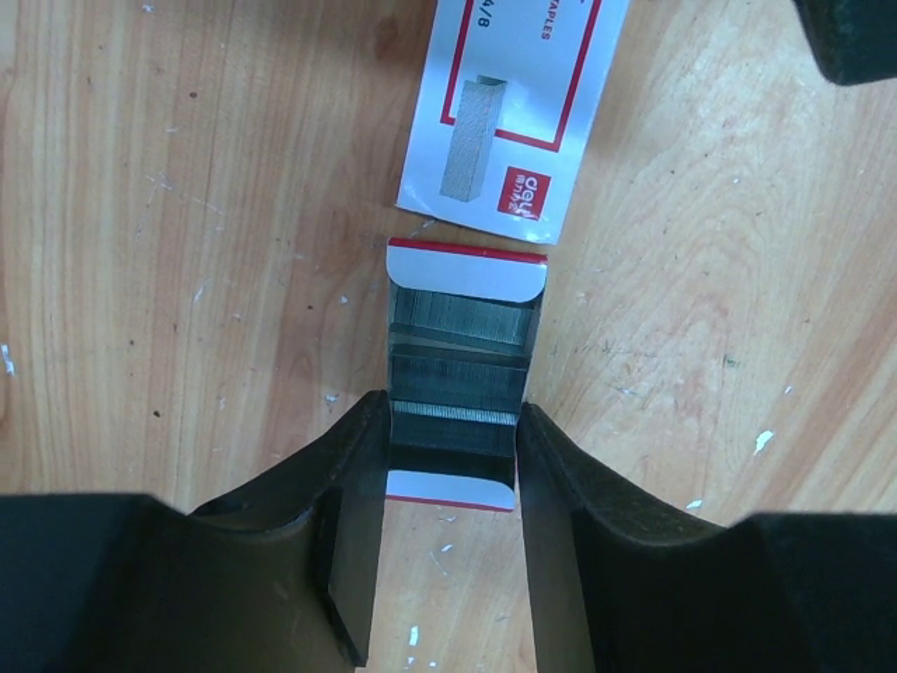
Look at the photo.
| the white-and-red box seen at (550, 49) z-depth | 113 millimetres |
| the white-and-red box seen at (550, 49) left-right offset | right 19 millimetres |
